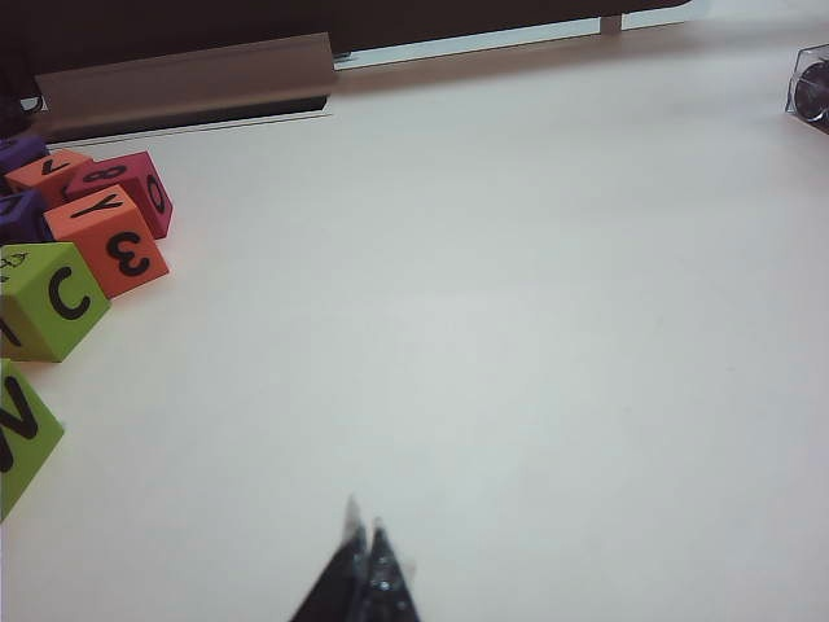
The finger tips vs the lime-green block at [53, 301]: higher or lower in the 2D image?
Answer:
lower
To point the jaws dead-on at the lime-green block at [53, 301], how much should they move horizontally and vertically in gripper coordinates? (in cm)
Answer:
left: 20.4; down: 8.9
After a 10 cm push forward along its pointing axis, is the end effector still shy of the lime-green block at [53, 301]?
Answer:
yes
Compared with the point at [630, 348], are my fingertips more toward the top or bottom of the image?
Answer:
bottom
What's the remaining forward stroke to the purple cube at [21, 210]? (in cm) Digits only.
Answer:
30.4
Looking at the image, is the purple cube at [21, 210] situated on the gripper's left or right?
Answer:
left
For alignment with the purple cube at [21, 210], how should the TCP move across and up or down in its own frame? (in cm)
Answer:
left: 26.6; down: 6.9
